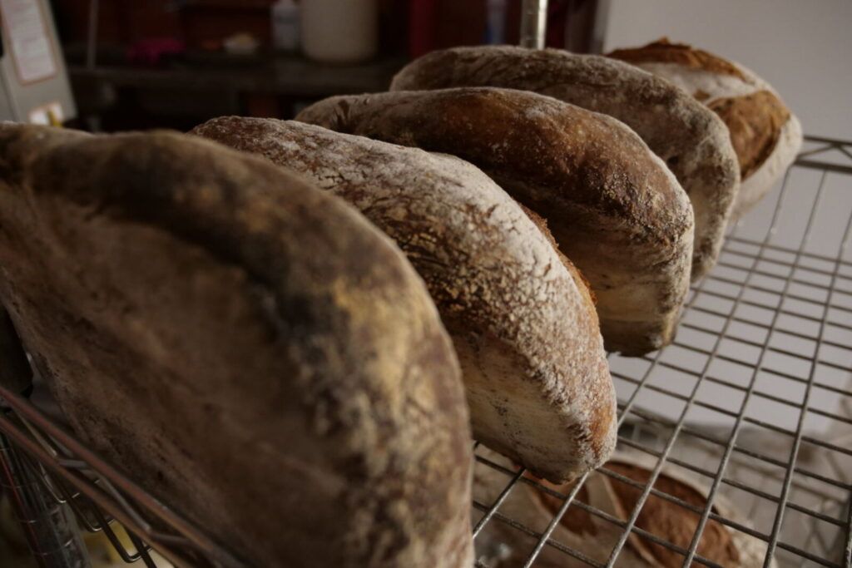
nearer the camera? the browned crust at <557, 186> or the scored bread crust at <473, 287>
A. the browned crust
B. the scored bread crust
B.

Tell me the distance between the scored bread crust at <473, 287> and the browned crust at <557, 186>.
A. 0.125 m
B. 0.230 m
A.

